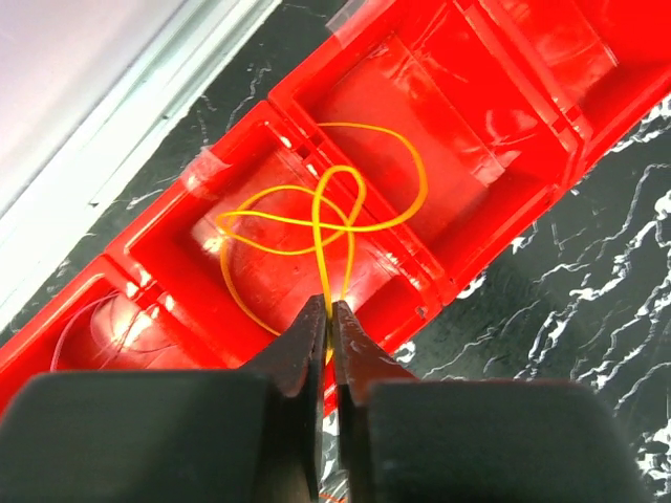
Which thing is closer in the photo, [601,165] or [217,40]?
[217,40]

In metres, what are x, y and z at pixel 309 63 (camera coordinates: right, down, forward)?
(-0.014, -0.102, 0.216)

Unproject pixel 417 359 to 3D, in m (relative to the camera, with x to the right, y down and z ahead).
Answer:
(0.066, 0.085, 0.331)

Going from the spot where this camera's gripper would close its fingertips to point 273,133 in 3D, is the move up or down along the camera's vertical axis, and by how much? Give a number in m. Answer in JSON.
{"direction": "up", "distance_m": 0.085}

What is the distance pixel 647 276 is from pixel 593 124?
0.491 feet

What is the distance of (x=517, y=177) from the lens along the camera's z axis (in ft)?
0.98

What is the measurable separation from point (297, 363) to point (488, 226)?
0.776 feet

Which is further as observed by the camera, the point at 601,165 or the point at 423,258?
the point at 601,165

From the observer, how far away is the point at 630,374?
0.36m

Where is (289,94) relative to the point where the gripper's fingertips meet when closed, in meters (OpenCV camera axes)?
(-0.023, -0.105, 0.068)

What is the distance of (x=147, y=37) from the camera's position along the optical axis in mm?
311

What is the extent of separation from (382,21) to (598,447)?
25.0cm

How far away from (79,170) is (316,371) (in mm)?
319

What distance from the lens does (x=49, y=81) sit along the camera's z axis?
0.848ft

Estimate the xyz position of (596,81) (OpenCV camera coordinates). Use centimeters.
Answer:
(20.1, -13.5, 31.4)

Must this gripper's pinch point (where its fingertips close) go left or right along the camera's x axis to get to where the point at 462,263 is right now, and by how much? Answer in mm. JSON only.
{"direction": "right", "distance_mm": 87}

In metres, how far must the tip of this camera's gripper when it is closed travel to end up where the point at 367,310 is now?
0.17

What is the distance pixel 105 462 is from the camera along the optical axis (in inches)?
1.19

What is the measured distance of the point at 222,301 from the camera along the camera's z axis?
0.29 m

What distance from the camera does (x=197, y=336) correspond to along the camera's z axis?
0.23 meters

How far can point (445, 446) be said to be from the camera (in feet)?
0.10

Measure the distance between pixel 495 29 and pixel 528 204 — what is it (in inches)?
4.47

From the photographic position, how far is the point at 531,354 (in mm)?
343

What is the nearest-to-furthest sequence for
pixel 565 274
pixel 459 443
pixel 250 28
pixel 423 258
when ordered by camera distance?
pixel 459 443 → pixel 423 258 → pixel 250 28 → pixel 565 274

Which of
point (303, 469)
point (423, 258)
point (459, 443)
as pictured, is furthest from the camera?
point (423, 258)

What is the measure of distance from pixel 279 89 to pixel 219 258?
0.14 meters

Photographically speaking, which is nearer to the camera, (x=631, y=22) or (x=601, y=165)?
(x=631, y=22)
